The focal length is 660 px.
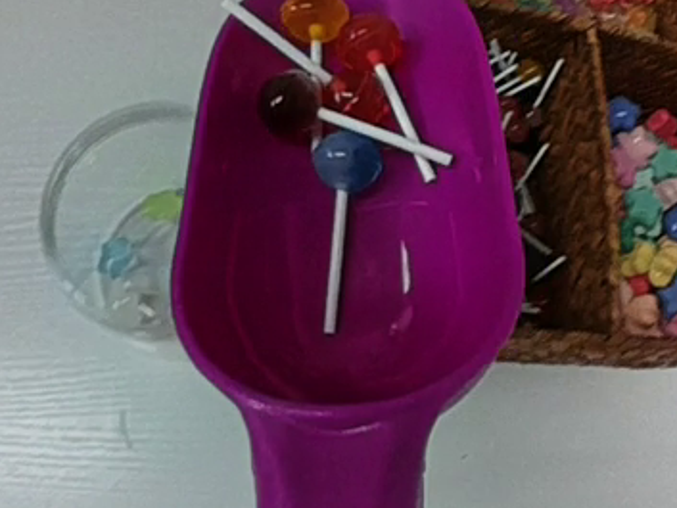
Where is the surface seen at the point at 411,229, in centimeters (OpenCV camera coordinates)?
(1.4, -0.5, 12.5)

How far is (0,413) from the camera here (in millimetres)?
285

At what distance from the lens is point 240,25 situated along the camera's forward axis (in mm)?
133

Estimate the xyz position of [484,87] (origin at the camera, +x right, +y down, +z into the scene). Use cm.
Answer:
(2.7, -3.1, 11.9)

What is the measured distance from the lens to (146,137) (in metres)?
0.237

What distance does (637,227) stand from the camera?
334mm

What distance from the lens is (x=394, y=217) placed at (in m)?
0.127

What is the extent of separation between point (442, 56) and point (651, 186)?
257 mm

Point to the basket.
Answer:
(676, 328)

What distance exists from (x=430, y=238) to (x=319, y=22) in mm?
52

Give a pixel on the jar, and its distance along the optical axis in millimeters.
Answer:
(83, 146), 228 millimeters

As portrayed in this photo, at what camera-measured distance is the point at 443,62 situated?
0.131 metres

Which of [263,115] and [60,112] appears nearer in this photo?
[263,115]

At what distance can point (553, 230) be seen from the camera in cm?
32.1

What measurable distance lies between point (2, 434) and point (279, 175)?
238mm

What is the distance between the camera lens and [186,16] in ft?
1.152

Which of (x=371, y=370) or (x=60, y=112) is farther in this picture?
(x=60, y=112)

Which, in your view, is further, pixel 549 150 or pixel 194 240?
pixel 549 150

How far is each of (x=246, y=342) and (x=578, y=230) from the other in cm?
23.2
